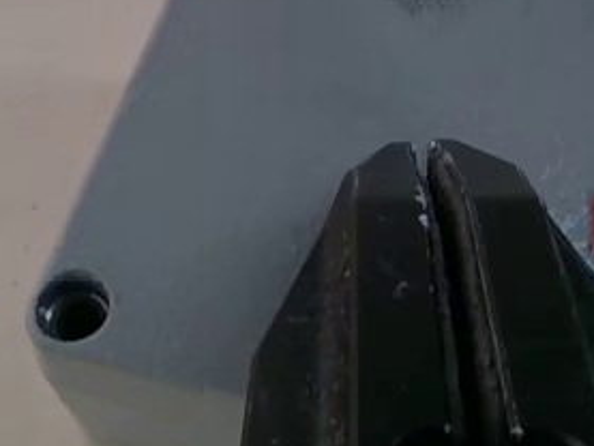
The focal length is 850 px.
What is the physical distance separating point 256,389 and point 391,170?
0.033 meters

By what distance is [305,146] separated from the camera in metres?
0.104

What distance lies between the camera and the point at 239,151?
0.103m

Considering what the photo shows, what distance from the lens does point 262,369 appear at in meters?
0.066

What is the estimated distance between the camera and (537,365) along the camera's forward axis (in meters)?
0.062

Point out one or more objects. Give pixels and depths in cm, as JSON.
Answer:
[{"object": "flat grey lid", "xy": [384, 65], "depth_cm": 11.1}]

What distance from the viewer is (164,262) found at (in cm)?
9.6

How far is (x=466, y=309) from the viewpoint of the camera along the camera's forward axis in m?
0.069

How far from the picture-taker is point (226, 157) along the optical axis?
102mm

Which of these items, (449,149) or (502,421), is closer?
(502,421)

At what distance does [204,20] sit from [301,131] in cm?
2.0

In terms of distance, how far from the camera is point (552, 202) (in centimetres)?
10.5

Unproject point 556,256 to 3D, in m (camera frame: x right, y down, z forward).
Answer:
(0.022, 0.003, 0.072)

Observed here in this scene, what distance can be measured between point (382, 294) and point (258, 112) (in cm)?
4.4

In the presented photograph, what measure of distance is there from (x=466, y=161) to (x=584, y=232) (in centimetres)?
2.3

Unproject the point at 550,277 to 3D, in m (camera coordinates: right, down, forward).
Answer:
(0.021, 0.004, 0.069)
